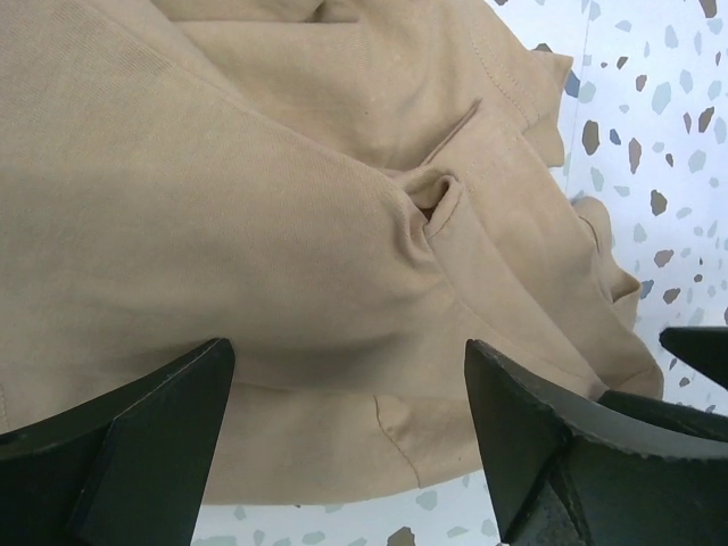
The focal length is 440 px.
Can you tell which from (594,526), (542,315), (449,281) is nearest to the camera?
(594,526)

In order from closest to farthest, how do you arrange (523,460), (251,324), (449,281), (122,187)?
(523,460) → (122,187) → (251,324) → (449,281)

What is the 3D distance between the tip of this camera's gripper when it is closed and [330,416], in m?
0.05

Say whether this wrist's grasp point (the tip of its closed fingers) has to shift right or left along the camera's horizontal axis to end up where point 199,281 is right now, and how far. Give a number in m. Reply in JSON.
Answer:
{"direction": "left", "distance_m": 0.043}

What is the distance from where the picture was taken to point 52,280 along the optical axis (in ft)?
0.40

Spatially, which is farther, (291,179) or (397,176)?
(397,176)

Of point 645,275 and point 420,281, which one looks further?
point 645,275

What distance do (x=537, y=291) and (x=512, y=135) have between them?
73 millimetres

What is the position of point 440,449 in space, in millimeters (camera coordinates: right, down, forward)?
(33, 82, 209)

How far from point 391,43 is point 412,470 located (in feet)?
0.59

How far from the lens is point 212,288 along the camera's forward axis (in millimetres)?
133

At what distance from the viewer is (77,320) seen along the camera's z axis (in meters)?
0.13

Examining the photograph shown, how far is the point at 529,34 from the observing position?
221 millimetres

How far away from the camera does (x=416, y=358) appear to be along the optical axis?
0.587ft

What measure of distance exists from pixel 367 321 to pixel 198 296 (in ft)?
0.19

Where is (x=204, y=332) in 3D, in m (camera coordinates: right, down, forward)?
(-0.053, 0.018, 0.139)

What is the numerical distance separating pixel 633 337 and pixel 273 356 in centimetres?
20.6

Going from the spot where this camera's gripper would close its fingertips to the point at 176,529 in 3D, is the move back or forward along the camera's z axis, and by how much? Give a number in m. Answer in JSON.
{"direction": "back", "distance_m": 0.043}

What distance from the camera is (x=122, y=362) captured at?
0.448 feet

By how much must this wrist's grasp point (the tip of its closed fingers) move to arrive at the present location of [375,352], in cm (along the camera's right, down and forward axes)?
(1.0, 0.4, 1.9)

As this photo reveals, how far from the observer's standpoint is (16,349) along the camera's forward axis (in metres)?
0.13

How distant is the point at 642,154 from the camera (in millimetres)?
271

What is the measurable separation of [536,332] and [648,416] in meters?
0.06

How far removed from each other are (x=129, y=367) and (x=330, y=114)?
0.11m

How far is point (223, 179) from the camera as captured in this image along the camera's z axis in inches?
5.05

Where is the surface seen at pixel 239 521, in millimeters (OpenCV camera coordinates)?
(-58, 108, 194)
